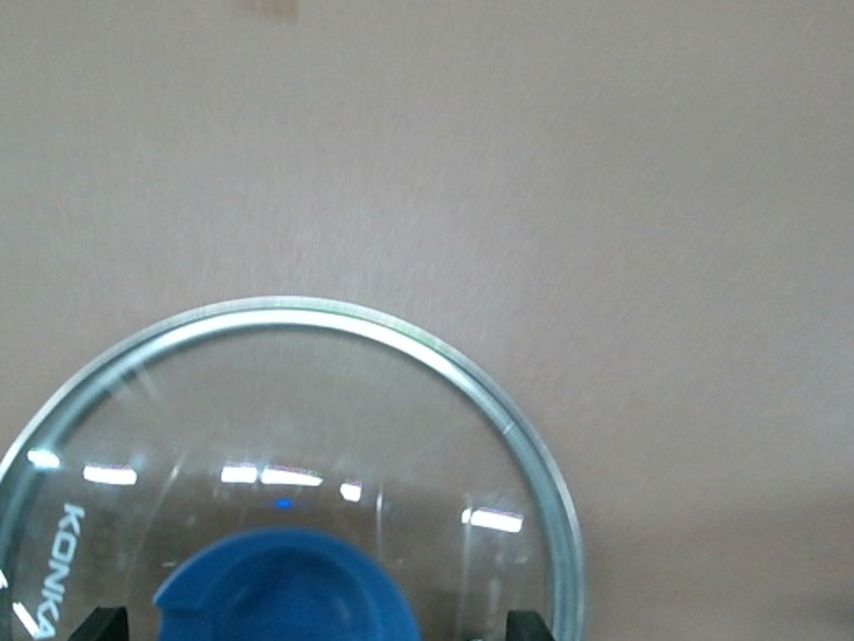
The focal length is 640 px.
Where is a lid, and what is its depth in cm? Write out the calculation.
Location: (243, 415)
Edge pixels: (1, 464), (581, 576)
Span in the image = √((581 − 1)² + (576 − 464)²) = 591 px
True span ≈ 16.9 cm
Depth = focal length × true span ÷ span in the image = 640 × 16.9 ÷ 591 = 18.3 cm
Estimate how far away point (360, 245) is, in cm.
18.9
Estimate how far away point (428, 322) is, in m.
0.19
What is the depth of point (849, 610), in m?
0.20
